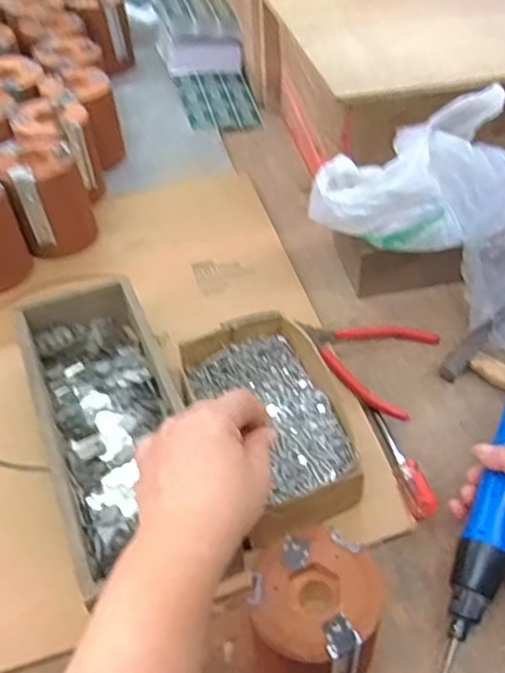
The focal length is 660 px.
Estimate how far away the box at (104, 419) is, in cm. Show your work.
Edge pixels: (23, 304), (95, 601)
Actual span ≈ 24.4 cm
Span in the image = √((95 - 23)² + (601 - 304)²) = 306 px
Depth = focal length · actual span / span in the image = 660 · 24.4 / 306 = 52.6 cm
